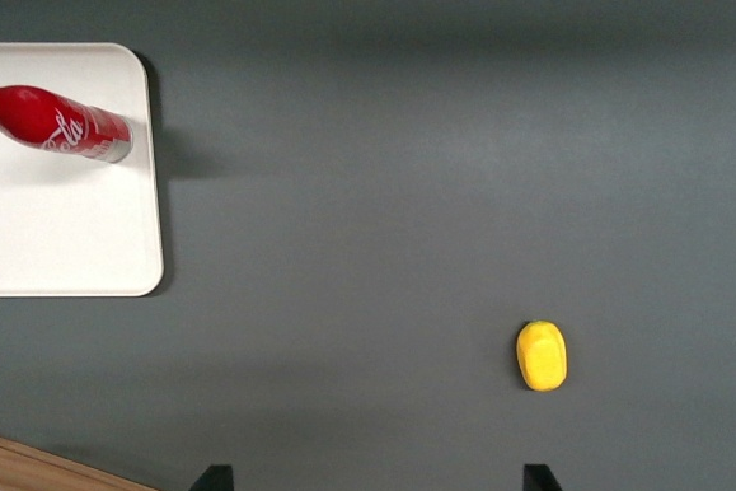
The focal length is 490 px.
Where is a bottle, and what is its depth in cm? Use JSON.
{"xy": [32, 115], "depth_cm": 39.8}
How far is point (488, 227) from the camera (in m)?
0.553
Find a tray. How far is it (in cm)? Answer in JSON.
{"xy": [74, 219], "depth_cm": 54.4}
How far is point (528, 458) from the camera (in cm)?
60.0
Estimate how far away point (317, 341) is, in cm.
57.2
